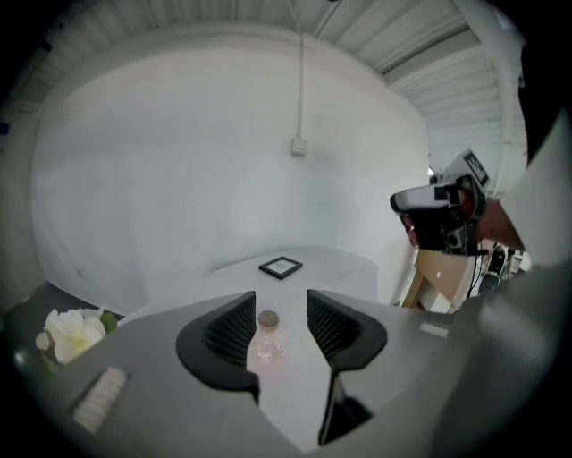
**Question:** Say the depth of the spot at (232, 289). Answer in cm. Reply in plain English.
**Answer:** The depth of the spot at (232, 289) is 38.7 cm.

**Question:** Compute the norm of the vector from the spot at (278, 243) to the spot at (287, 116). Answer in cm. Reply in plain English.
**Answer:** The straight-line distance between the spot at (278, 243) and the spot at (287, 116) is 76.5 cm.

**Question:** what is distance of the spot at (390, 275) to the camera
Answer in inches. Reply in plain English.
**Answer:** Relative to the camera, the spot at (390, 275) sits at a depth of 49.6 in.

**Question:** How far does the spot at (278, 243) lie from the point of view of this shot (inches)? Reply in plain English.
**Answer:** The depth of the spot at (278, 243) is 31.1 in.

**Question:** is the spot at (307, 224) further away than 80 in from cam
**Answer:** Nope.

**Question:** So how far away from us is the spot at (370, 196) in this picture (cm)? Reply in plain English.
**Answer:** Measured from the camera, the spot at (370, 196) is 95.2 cm away.

